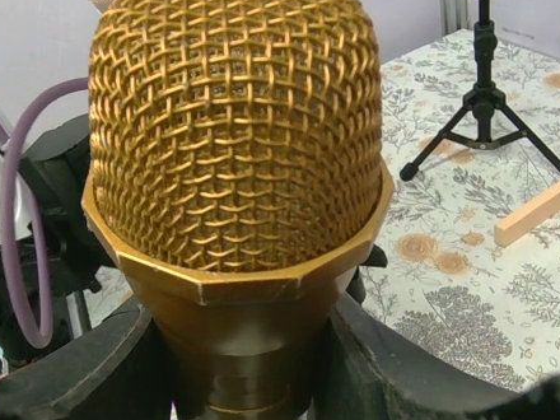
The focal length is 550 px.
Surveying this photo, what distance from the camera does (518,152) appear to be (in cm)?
64.7

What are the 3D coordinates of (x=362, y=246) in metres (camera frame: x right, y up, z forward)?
(0.012, -0.006, 0.084)

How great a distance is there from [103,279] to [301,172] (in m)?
0.610

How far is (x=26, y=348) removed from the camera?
1.699 feet

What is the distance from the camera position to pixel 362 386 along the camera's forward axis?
2.93 inches

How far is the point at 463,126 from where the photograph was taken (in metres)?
0.710

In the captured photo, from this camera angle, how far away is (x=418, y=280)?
1.742ft

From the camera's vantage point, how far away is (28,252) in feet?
1.335

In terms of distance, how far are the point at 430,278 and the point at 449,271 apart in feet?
0.064

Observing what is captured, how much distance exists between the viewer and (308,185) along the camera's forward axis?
0.249 ft

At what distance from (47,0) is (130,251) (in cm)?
71.8

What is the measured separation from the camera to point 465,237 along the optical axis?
56.1cm

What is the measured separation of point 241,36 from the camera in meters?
0.070

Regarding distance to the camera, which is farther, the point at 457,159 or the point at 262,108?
the point at 457,159

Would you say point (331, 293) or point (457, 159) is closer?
point (331, 293)

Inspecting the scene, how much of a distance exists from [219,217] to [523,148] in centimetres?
64.7

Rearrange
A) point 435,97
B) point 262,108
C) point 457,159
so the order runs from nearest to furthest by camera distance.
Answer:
point 262,108 < point 457,159 < point 435,97

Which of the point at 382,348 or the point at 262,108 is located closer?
the point at 262,108

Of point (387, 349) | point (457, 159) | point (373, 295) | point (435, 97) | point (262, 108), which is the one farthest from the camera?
point (435, 97)

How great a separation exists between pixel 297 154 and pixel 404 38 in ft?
3.089

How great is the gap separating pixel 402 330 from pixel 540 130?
0.335 metres

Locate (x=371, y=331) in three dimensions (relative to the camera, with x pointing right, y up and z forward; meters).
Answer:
(0.016, -0.022, 0.099)

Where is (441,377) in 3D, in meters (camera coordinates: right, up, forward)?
(0.022, -0.024, 0.078)
